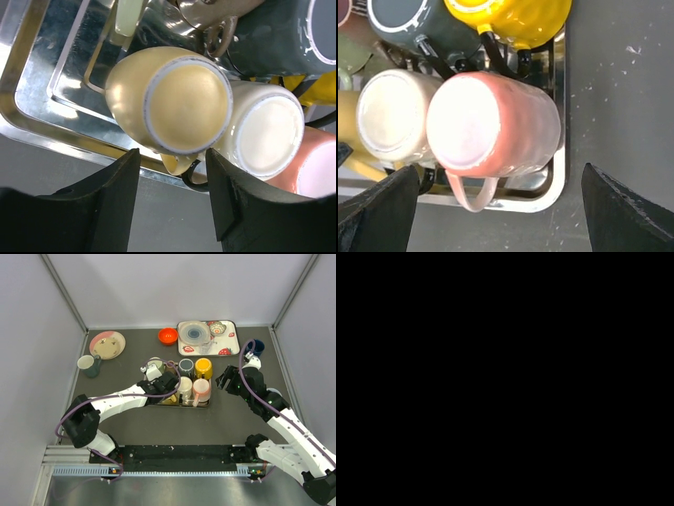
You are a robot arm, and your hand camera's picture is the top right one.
Camera-to-pink mug at x=491, y=127 range? (in cm)
~25.7 centimeters
Camera-to-spot at x=650, y=192 range? (in cm)
~30.1 centimeters
Camera-to-spot at x=562, y=220 range? (in cm)
~33.1 centimeters
Camera-to-spot at x=612, y=66 range? (in cm)
~32.1 centimeters
